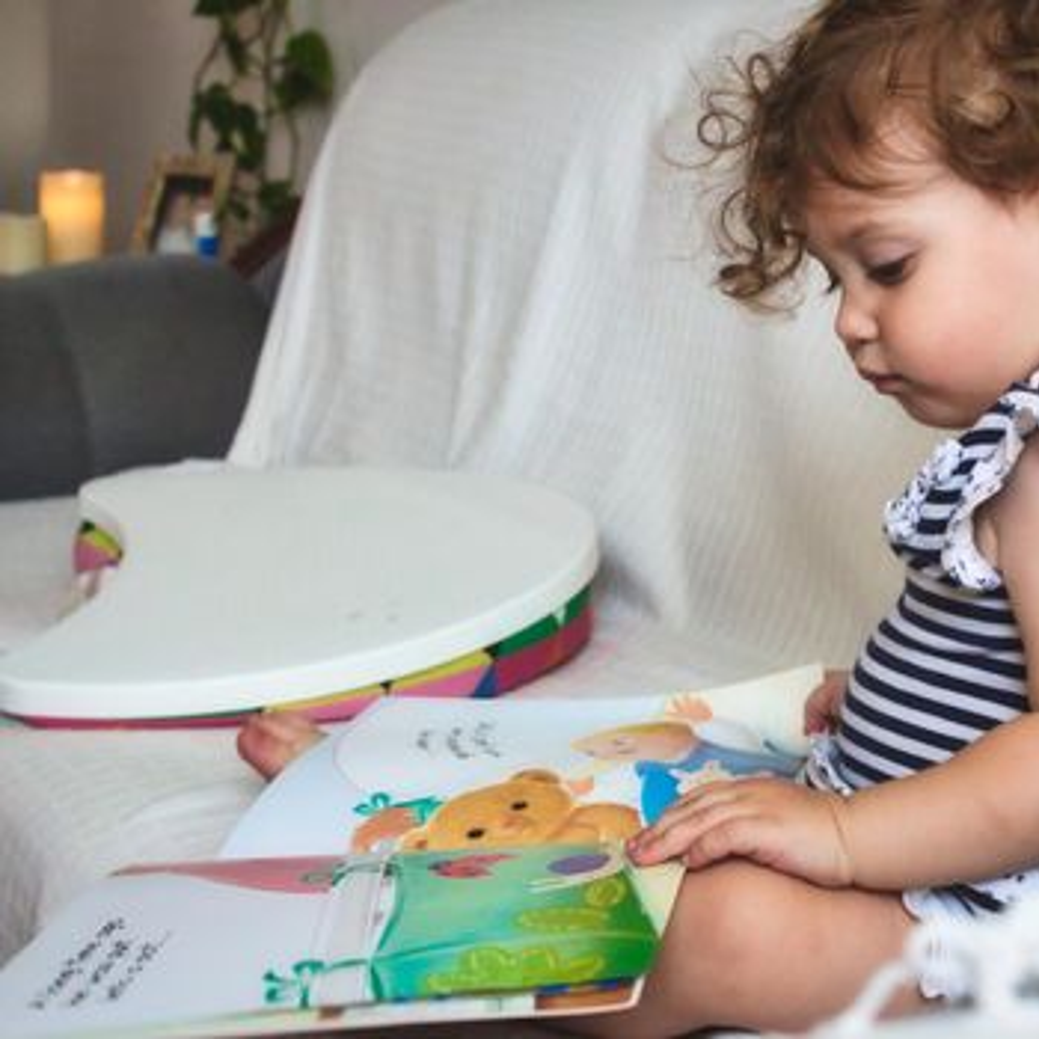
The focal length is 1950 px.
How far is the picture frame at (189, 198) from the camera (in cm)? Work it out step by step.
Edge pixels: (198, 153), (165, 254)
Physical size ≈ 17.9 cm
Apparent size = √((198 − 165)² + (254 − 153)²) = 106 px
Distance from the camera = focal length × physical size ÷ apparent size = 1950 × 17.9 ÷ 106 = 329.3 cm
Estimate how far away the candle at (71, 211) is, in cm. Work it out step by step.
Edge pixels: (71, 168), (71, 263)
Physical size ≈ 16.1 cm
Apparent size = 263 − 168 = 95 px
Distance from the camera = focal length × physical size ÷ apparent size = 1950 × 16.1 ÷ 95 = 330.5 cm
